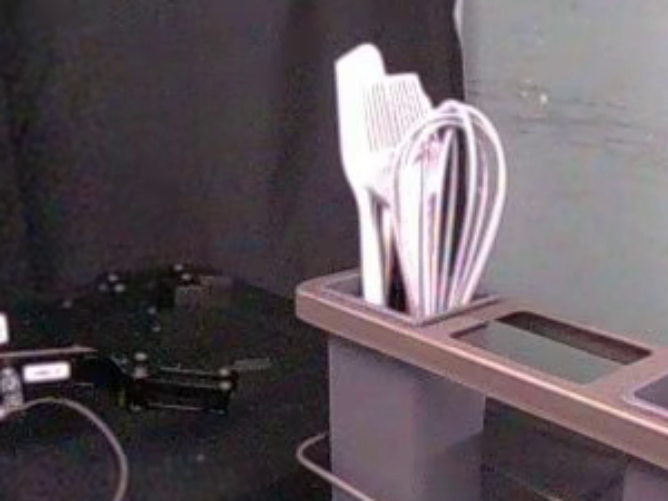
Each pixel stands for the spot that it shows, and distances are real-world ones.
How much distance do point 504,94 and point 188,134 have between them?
35.0 cm

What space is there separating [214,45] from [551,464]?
1.838 feet

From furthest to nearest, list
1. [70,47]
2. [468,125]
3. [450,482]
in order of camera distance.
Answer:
[70,47]
[450,482]
[468,125]

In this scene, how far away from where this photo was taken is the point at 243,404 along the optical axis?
0.62m

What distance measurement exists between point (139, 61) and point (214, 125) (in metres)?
0.10

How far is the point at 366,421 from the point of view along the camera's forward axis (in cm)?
36.8

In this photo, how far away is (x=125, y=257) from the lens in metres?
0.93

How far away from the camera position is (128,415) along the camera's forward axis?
604mm

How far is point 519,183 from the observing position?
985 mm

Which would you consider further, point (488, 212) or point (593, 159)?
point (593, 159)

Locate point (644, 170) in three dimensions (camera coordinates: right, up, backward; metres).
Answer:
(0.312, 0.081, -0.864)

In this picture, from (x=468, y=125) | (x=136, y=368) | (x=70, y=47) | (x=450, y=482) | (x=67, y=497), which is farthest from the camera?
(x=70, y=47)

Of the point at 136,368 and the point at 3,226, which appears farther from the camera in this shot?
the point at 3,226

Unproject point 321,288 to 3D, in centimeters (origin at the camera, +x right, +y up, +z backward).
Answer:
(-0.5, -1.6, -37.9)

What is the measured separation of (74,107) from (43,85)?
0.04m

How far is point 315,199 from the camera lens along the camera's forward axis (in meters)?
0.99

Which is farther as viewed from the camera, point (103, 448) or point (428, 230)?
point (103, 448)

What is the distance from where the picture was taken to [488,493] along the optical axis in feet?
1.66

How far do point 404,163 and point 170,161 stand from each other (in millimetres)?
603

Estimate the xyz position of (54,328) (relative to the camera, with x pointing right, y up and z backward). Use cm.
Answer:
(-14.1, -4.0, -45.4)

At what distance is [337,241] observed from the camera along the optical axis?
1002 millimetres

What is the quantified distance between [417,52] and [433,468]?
2.250ft

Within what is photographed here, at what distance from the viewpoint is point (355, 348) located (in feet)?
1.19
